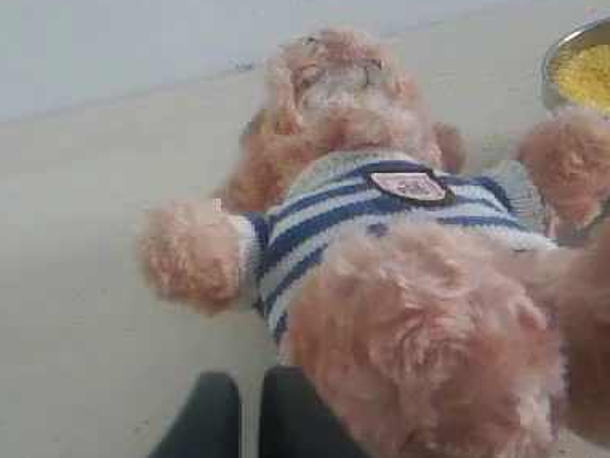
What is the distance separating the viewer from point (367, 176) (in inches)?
12.73

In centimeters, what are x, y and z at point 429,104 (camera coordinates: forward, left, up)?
(56.4, -8.7, 8.7)

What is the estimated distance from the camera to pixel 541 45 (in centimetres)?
60.8

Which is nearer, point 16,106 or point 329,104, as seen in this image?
point 329,104

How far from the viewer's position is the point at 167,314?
0.42 metres

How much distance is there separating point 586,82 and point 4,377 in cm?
34.7

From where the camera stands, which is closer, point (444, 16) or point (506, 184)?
point (506, 184)

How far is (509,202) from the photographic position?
0.34 meters

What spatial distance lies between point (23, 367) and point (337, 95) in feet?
0.69

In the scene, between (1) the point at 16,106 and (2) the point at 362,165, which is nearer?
(2) the point at 362,165

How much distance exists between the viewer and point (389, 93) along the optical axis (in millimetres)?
376

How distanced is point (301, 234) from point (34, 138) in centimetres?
39.6

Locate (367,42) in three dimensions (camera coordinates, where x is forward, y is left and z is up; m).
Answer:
(0.386, -0.030, 0.089)

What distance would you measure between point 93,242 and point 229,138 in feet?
0.45

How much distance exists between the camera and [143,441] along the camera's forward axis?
1.139 feet

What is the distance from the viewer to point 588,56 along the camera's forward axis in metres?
0.47

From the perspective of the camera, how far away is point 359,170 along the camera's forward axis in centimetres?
33.3
